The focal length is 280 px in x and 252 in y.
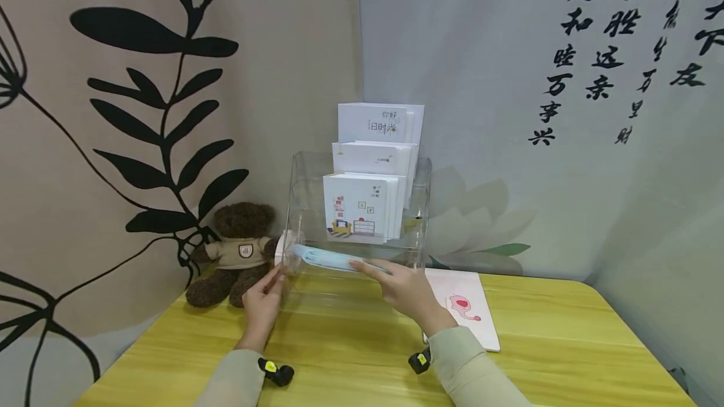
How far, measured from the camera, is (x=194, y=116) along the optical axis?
586 millimetres

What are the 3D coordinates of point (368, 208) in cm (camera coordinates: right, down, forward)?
(1.5, 1.1, 58.0)

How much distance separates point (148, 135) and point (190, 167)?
0.102 metres

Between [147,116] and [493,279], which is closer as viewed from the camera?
[147,116]

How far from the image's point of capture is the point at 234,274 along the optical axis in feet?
2.215

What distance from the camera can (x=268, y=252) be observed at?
0.685m

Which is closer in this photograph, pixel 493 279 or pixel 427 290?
pixel 427 290

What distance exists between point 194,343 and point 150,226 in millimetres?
266

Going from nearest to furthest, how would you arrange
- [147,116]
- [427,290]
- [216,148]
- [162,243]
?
[427,290]
[147,116]
[162,243]
[216,148]

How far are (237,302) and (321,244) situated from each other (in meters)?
0.282

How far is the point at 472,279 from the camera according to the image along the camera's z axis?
0.691 meters

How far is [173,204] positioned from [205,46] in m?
0.355

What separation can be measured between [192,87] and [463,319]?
755 millimetres

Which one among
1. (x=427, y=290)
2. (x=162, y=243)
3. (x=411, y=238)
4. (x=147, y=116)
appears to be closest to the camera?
(x=427, y=290)

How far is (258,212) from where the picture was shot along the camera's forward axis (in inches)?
27.70

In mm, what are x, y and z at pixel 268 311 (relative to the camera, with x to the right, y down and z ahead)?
(-171, 221, 518)

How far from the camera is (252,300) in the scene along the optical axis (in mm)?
531

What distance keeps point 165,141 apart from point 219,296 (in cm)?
37.4

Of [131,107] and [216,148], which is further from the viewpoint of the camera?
[216,148]

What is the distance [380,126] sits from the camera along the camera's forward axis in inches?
22.56

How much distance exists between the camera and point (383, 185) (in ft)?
1.808

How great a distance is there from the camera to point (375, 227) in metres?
0.604

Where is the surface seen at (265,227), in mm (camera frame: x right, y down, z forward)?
(-246, 69, 720)
